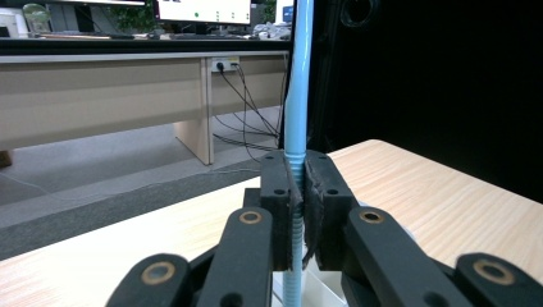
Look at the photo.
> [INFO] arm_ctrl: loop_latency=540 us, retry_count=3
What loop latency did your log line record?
540 us
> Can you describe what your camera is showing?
A black gripper holds an upright light blue, straw-like object with a ribbed section over a light wood-grain table, with an office desk, cables and monitors in the background.
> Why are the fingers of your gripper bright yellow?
The gripper's fingers are black, not bright yellow.
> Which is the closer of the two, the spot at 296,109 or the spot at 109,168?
That would be the spot at 296,109.
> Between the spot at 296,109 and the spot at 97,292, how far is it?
roughly 0.29 m
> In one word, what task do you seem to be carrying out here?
Grasping
